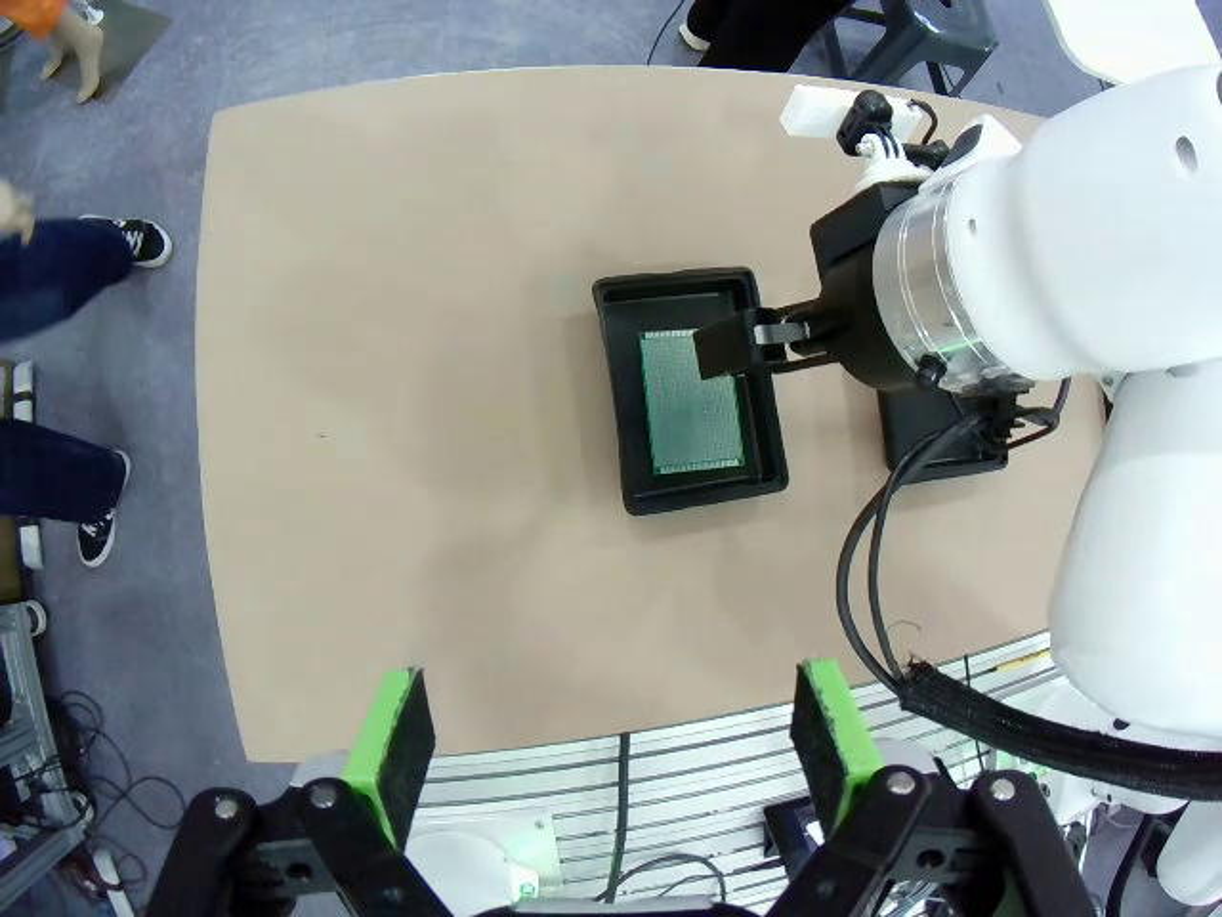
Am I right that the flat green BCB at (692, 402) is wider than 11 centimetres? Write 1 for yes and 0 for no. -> 0
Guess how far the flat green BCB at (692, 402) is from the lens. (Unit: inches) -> 22.5 inches.
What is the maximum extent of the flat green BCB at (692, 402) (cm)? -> I make the flat green BCB at (692, 402) about 11.8 centimetres.
